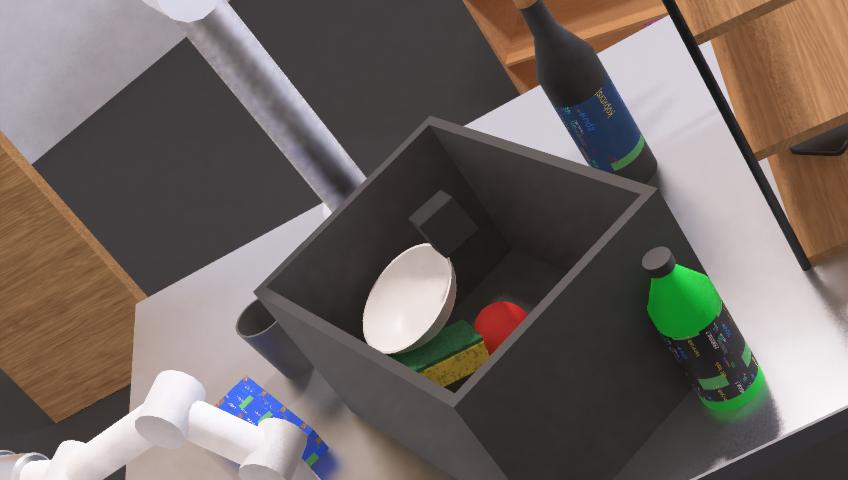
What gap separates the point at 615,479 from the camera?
61.91 inches

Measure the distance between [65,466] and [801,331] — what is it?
2.665 feet

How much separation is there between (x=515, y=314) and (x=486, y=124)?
500mm

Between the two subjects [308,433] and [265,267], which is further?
[265,267]

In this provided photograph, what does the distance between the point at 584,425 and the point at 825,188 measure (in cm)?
41.3

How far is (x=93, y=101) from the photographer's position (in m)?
4.552

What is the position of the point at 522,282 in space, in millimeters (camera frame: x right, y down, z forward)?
(120, 52, 1875)

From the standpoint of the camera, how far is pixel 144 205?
13.052 feet

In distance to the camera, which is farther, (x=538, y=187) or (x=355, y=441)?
(x=355, y=441)

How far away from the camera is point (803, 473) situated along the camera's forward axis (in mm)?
2292

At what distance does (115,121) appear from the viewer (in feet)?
14.575

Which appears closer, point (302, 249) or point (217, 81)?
point (302, 249)

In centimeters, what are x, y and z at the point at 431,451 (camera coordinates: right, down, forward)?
(0.8, 23.1, 167.9)

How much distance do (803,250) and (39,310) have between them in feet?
6.673

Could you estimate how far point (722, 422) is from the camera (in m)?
1.554

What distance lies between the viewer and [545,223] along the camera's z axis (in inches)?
69.89

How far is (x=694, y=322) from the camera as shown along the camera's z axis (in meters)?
1.486
